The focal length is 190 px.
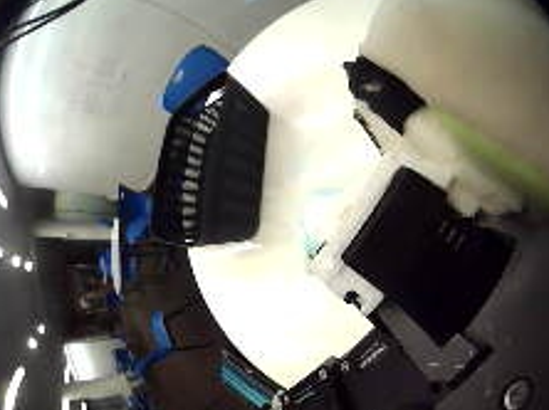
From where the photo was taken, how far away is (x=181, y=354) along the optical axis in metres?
1.963

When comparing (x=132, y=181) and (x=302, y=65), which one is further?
(x=132, y=181)

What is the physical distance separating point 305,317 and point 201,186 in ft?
1.497

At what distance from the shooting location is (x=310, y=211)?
0.742 ft

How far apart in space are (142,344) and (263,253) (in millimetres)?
5342

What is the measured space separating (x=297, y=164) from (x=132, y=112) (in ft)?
8.071

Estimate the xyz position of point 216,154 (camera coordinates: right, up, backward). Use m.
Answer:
(-0.093, 0.082, -0.289)

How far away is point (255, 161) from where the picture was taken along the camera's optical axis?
37.3 cm

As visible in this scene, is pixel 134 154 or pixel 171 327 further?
pixel 134 154

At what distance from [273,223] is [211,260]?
0.757 ft

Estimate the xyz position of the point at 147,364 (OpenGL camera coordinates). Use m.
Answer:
(-1.136, -1.329, -1.029)

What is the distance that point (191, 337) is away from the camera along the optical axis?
1847 mm

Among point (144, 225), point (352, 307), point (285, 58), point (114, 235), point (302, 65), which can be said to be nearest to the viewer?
point (352, 307)

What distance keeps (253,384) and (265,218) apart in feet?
1.627

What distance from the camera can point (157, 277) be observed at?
8.182 feet

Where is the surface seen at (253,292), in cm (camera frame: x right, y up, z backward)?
(-4.6, -18.5, -36.4)

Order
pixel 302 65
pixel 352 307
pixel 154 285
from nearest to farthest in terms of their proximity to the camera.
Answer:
1. pixel 352 307
2. pixel 302 65
3. pixel 154 285

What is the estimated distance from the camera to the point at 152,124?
204.0cm

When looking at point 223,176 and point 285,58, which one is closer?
point 223,176

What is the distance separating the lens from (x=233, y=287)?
40.4 cm

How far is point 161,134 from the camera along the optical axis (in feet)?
7.401

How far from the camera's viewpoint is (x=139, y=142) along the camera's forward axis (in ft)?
7.349

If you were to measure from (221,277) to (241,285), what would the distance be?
74mm
